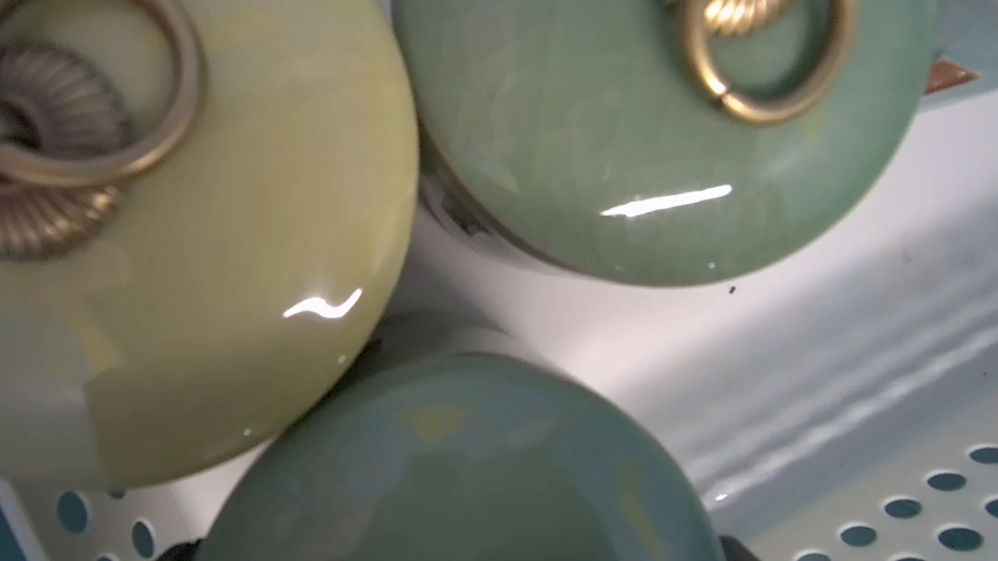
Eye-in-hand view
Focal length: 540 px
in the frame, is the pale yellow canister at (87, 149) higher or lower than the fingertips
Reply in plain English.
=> In the frame, the pale yellow canister at (87, 149) appears higher than the fingertips.
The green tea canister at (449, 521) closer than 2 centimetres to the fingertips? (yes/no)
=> No
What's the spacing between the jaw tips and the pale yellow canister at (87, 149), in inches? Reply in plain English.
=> Straight-line range from the fingertips to the pale yellow canister at (87, 149): 3.2 inches.
